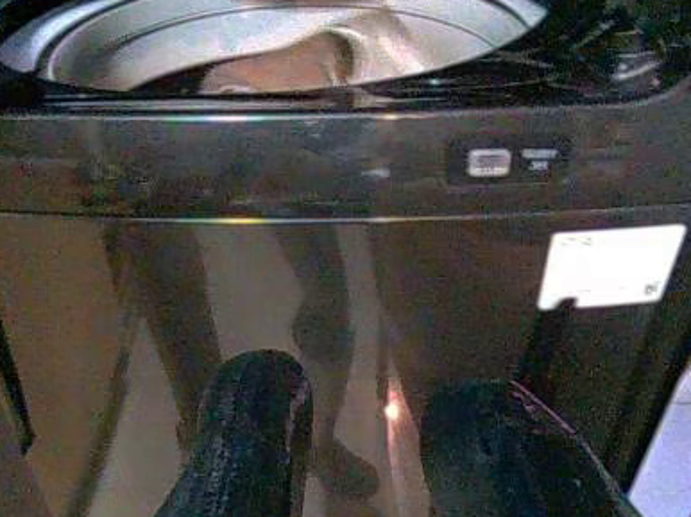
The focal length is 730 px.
width (the white label at (613, 265)):
6 centimetres
the white label at (613, 265) depth estimate:
32 centimetres
